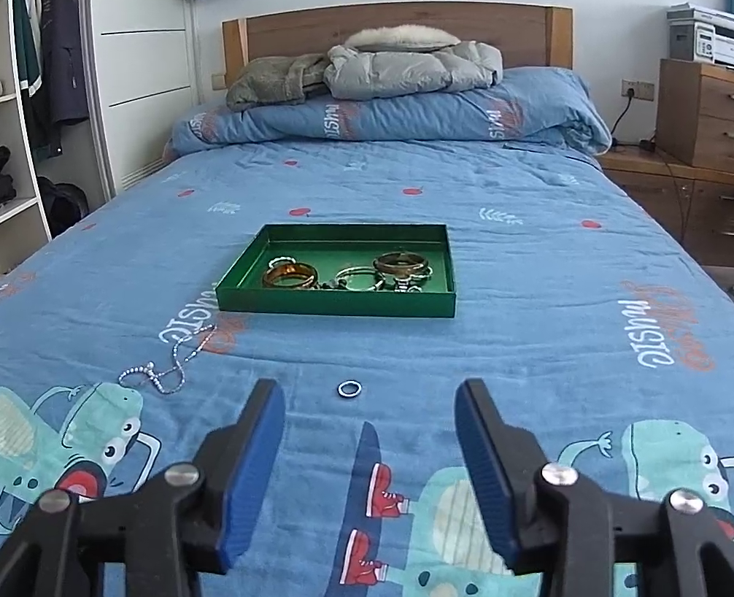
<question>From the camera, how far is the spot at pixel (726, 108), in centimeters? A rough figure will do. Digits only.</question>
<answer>120</answer>
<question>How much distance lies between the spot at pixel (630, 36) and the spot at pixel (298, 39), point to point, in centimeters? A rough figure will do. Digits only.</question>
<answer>150</answer>
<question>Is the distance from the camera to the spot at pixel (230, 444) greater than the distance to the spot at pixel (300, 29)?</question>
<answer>No</answer>
